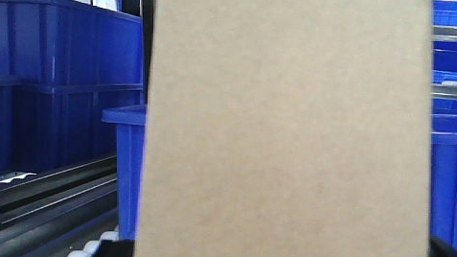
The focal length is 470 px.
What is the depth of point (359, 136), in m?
0.08
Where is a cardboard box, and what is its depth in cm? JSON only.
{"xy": [281, 146], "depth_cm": 8.1}
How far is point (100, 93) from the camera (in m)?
0.98
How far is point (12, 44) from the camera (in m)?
0.87
